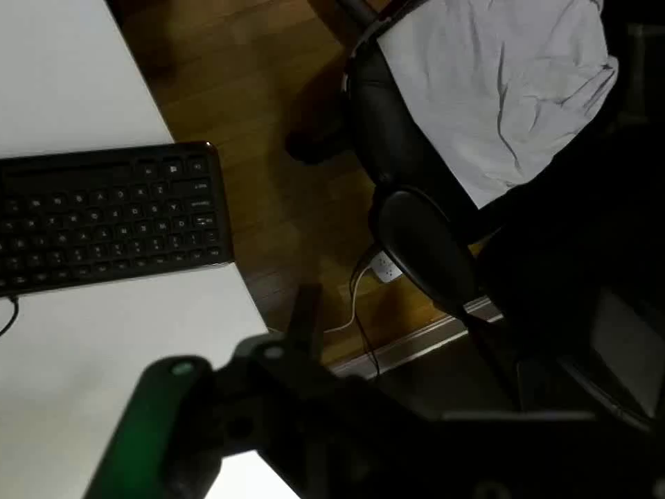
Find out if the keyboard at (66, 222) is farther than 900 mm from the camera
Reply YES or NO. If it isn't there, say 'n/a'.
NO

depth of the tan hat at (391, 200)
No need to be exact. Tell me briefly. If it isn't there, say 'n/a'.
n/a

